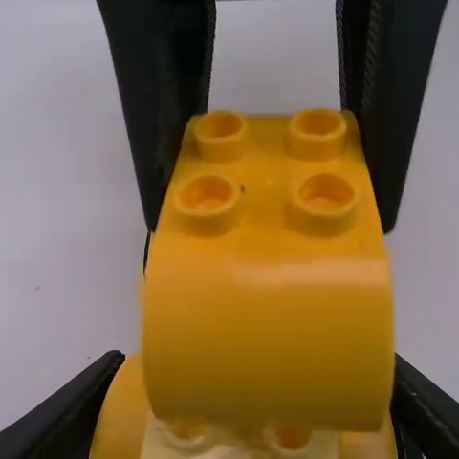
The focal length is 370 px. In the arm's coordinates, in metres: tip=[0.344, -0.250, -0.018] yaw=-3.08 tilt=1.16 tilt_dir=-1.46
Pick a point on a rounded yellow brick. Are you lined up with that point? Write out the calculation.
Rounded yellow brick: at (264, 326)
Going straight down, the gripper lands at: (245, 368)
Error right in the picture ≈ 0.007 m
Error up in the picture ≈ -0.013 m (measured parallel to the ground, though from here the point appears above the landing spot)
Picture right, in the arm's axes = (cos(yaw), sin(yaw)) = (cos(-3.08), sin(-3.08)) = (-0.998, -0.062)
Picture up, in the arm's axes = (-sin(yaw), cos(yaw)) = (0.062, -0.998)
Move = error right · picture right + error up · picture up = 0.007 · (-0.998, -0.062) + (-0.013) · (0.062, -0.998) = (-0.008, 0.013) m
New position = tip + move = (0.344, -0.250) + (-0.008, 0.013) = (0.336, -0.237) m
Length of the move = √((-0.008)² + 0.013²) = 0.015 m
Lined up (within 0.02 m)? 0.015 < 0.02, so yes
